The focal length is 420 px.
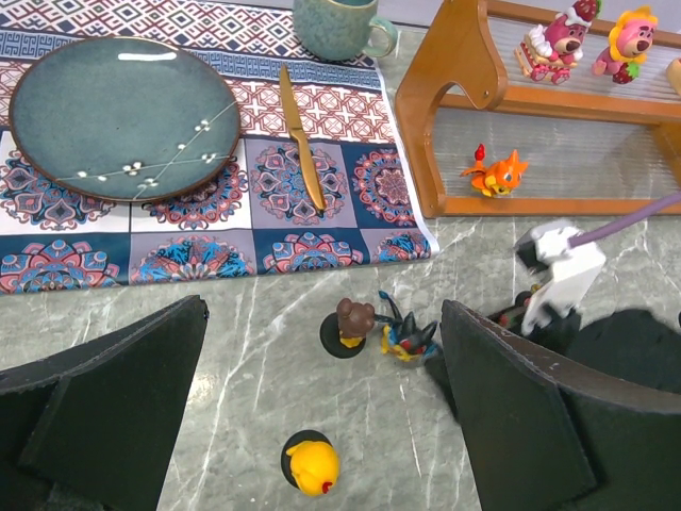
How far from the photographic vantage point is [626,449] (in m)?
0.05

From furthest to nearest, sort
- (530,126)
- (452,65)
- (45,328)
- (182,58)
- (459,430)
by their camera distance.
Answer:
(530,126), (182,58), (452,65), (459,430), (45,328)

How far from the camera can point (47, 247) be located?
0.37m

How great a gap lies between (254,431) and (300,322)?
10.6 centimetres

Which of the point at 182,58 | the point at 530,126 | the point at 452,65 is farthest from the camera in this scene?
the point at 530,126

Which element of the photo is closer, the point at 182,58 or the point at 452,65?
the point at 452,65

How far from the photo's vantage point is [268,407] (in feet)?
1.21

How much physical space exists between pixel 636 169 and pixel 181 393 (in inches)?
30.00

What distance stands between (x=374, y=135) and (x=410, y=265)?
0.586 ft

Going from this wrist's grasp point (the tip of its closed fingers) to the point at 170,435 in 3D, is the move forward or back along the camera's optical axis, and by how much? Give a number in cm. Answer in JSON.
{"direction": "back", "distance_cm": 3.0}

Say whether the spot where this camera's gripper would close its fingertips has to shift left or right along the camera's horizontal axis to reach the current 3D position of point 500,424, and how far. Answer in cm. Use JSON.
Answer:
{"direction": "right", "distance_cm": 4.2}

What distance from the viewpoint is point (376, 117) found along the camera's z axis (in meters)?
0.54

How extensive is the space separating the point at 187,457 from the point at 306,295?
0.575 ft

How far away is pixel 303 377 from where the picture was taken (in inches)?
15.20

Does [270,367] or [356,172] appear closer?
[270,367]

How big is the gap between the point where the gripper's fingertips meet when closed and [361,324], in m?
0.22

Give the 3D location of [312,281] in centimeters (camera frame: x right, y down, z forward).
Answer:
(-2.7, 2.4, 42.7)

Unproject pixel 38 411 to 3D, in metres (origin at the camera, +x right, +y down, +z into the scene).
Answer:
(-0.049, 0.025, 0.067)

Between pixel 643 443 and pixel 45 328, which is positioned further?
pixel 45 328

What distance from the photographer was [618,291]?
53.6cm

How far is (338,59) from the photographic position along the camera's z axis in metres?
0.55

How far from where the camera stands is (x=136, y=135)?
0.43 meters

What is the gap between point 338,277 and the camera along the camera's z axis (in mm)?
437

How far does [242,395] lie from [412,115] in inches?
14.88

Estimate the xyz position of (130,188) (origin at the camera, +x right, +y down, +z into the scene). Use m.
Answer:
(-0.200, -0.066, 0.398)

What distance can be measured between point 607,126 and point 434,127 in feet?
1.09

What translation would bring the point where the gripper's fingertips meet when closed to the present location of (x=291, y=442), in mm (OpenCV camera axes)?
(-36, 141, 209)
